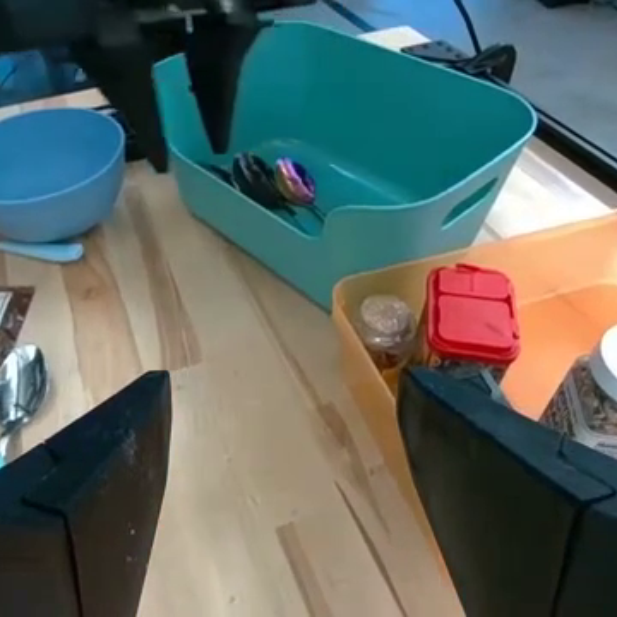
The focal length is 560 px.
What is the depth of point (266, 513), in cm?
31.9
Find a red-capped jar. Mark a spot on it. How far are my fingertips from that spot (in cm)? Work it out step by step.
Where the fingertips would meet: pixel (298, 399), depth ≈ 10.9 cm
Red-capped jar: pixel (470, 335), depth ≈ 29.4 cm
Ahead = object depth - fingertip depth = 29.4 - 10.9 = 18.5 cm
Right of the fingertips ≈ 10.9 cm
Down from the fingertips ≈ -0.2 cm
Total distance = sqrt(ahead^2 + right^2 + down^2) = sqrt(18.5^2 + 10.9^2 + (-0.2)^2) = 21.5 cm
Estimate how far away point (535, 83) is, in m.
2.411
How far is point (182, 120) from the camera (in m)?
0.491
